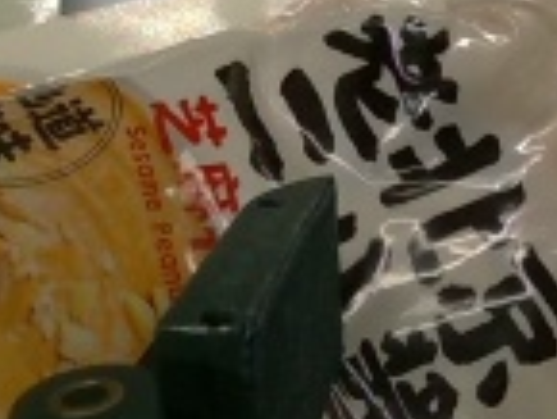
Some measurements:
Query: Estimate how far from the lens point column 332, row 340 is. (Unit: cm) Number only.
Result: 8.8
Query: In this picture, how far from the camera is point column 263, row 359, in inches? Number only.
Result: 2.7
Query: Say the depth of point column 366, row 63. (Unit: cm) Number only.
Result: 12.0
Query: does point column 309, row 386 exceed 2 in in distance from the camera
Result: Yes
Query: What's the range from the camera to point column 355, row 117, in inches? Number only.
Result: 4.7
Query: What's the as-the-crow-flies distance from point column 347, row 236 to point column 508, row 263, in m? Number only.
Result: 0.022
